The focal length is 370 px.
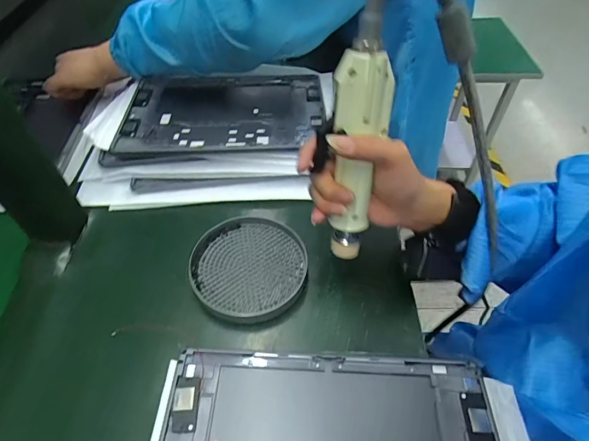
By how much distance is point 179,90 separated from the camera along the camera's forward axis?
522mm

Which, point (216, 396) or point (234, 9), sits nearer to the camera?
point (216, 396)

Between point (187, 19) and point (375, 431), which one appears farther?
point (187, 19)

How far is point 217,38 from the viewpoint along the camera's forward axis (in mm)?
450

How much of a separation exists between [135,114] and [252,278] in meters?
0.279

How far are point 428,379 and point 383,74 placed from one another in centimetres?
24.8

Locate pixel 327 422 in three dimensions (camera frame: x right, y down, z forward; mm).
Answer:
(26, 160, 293)

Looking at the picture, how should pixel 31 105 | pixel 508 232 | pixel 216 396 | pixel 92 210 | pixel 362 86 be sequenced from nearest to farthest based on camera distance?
pixel 362 86, pixel 216 396, pixel 508 232, pixel 92 210, pixel 31 105

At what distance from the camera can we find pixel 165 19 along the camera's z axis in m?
0.463

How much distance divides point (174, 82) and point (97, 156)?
0.516 feet

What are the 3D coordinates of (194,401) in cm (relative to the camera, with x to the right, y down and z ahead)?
(-8.0, 14.4, 29.6)

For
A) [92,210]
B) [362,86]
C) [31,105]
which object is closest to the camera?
[362,86]

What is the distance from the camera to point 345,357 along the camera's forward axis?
319mm

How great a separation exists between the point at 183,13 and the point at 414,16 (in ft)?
1.050

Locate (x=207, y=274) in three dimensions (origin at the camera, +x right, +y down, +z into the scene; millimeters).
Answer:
(-86, 54, 369)

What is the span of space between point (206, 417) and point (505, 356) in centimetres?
28.2

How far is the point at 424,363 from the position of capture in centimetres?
31.8

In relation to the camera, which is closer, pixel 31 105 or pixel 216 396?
pixel 216 396

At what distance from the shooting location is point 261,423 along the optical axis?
29.0cm

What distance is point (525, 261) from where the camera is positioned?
1.152 feet

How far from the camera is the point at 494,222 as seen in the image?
32.7 cm

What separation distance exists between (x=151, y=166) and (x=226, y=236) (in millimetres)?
129

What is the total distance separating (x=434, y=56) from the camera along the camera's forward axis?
1.907 feet
